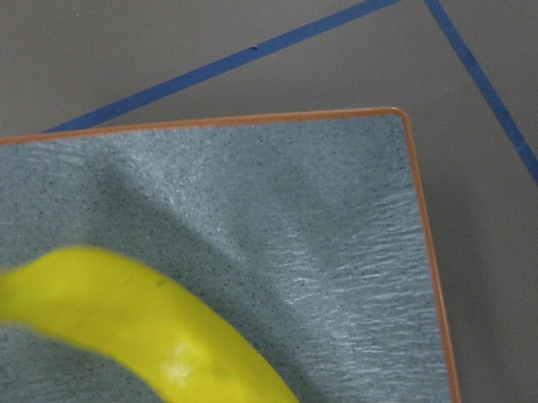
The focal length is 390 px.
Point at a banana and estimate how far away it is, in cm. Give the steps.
Location: (90, 298)
Endpoints: (133, 371), (176, 283)
Apparent size = √((176 − 133)² + (371 − 283)²) = 98 px
Real size ≈ 4.4 cm
Depth = focal length × real size / apparent size = 390 × 4.4 / 98 = 17.5 cm
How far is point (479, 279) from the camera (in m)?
0.252
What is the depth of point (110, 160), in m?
0.191
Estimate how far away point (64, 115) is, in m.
0.259
